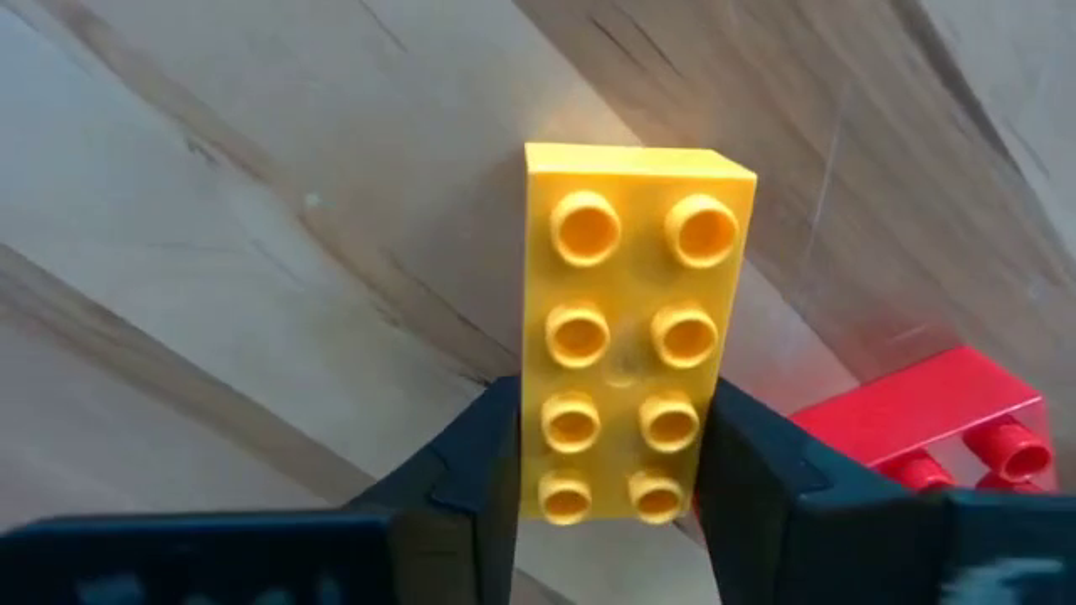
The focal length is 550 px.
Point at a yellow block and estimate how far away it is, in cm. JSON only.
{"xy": [636, 210], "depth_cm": 7.6}
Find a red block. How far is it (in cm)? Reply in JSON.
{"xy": [944, 426], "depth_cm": 9.6}
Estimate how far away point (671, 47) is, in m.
0.08
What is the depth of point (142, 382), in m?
0.10
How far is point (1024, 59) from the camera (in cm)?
8.6
